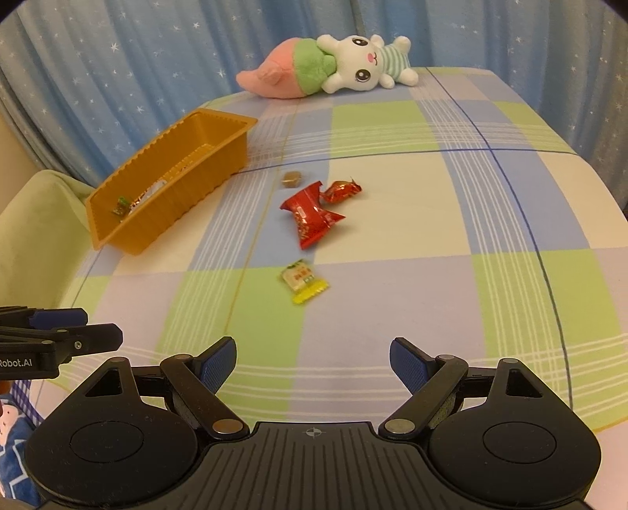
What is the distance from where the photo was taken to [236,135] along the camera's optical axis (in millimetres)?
339

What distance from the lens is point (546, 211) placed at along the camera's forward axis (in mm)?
238

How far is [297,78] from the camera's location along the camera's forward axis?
0.460 metres

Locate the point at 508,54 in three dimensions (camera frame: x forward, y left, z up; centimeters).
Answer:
(51.2, -54.8, 60.8)

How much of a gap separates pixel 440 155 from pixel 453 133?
66mm

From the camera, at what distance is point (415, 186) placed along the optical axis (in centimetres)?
30.1

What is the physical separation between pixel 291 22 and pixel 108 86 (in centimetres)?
69.0

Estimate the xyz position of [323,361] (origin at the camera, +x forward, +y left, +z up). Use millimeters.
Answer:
(215, -8, -68)

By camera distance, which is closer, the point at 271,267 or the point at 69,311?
the point at 69,311

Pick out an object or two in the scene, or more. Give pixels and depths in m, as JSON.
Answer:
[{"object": "small yellow-and-green wrapped candy", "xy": [303, 281], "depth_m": 0.250}, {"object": "ribbed orange plastic tray", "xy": [169, 196], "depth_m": 0.331}, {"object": "long red foil snack packet", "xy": [311, 220], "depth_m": 0.274}, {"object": "small red twisted-wrapper sweet", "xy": [340, 190], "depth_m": 0.301}]

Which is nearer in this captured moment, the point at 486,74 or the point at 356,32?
the point at 486,74

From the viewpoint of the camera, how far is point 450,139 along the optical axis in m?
0.339

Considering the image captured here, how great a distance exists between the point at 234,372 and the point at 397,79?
22.48 inches

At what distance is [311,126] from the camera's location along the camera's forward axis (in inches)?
17.16

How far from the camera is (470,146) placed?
32.3 centimetres

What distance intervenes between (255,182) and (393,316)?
259mm

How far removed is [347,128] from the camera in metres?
0.408

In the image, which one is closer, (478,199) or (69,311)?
(69,311)
